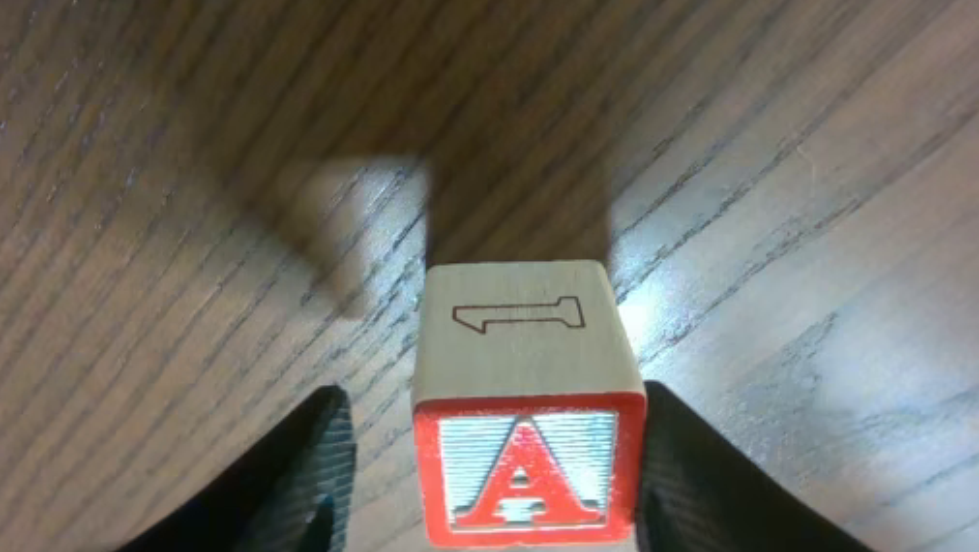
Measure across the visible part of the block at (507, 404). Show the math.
Actual size ≈ 2.9 cm
Opposite edges: (412, 407), (645, 401)
Size in pixels = √((645 - 412)² + (407 - 401)²) = 233 px
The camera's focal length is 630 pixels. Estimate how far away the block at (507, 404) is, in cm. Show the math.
Depth = focal length × actual size / size in pixels = 630 × 2.9 / 233 = 7.8 cm
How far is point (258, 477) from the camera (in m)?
0.07
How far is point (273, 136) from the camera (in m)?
0.09
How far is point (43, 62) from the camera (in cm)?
8.5
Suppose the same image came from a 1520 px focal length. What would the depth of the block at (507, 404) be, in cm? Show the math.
Depth = focal length × actual size / size in pixels = 1520 × 2.9 / 233 = 18.9 cm
